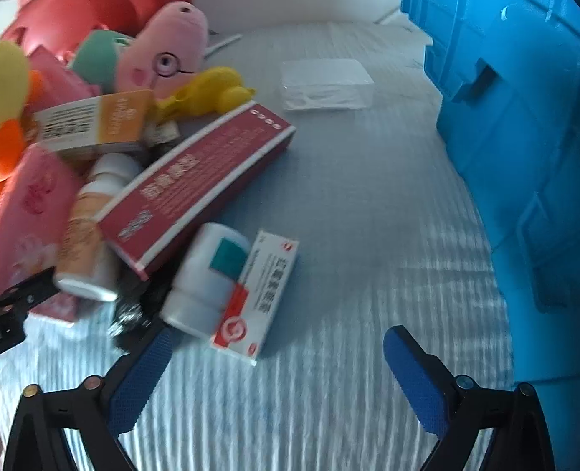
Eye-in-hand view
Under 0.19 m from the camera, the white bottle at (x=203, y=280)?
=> yep
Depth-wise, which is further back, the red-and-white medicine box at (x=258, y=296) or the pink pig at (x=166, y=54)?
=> pink pig
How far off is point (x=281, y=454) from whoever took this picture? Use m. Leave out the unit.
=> 0.108
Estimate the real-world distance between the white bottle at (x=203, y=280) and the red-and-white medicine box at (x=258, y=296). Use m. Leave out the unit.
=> 0.029
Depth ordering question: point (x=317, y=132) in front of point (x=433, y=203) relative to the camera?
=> nope
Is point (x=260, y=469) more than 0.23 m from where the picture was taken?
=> nope
